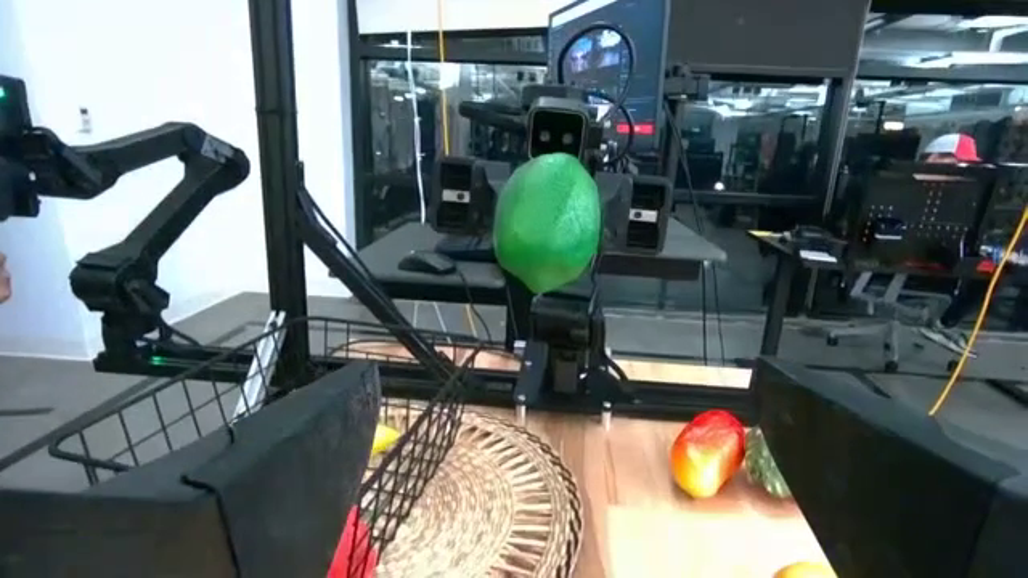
The lime lies, in relation to the red-yellow mango, on the left side of it in the image.
the red-yellow mango is the destination; in depth from the camera, the lime goes farther
Looking at the image, the red-yellow mango is positioned relative to the lime in this vertical direction: down.
